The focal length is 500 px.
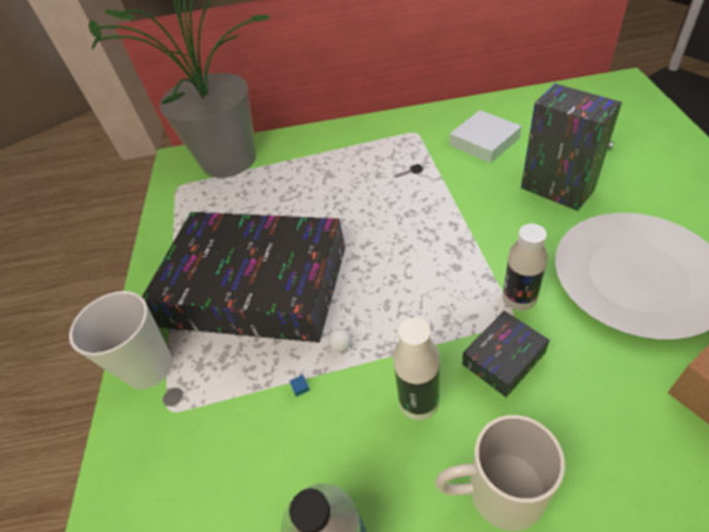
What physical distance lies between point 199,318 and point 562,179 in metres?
0.550

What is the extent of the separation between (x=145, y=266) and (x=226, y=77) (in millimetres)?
356

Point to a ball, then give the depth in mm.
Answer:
[339,339], 619 mm

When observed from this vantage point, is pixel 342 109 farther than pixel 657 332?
Yes

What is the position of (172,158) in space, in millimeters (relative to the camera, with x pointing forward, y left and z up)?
(969, 351, 207)

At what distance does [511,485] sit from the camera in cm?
50.5

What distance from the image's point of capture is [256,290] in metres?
0.641

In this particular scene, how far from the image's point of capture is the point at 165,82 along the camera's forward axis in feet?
3.317

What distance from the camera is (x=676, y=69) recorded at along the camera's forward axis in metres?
1.531

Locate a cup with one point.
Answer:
[114,328]

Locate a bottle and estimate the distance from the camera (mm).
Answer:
(416, 370), 485 mm

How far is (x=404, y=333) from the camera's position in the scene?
0.470 metres

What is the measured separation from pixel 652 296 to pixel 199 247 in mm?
608

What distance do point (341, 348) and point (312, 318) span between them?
0.054m

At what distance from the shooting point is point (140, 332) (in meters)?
0.570

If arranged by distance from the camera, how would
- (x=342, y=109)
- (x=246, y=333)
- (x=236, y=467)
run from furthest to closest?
1. (x=342, y=109)
2. (x=246, y=333)
3. (x=236, y=467)

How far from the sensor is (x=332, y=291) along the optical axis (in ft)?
2.283

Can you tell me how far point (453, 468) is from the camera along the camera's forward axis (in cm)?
44.9

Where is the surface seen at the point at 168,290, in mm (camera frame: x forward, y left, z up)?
(660, 243, -32)

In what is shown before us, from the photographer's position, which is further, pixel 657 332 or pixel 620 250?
pixel 620 250
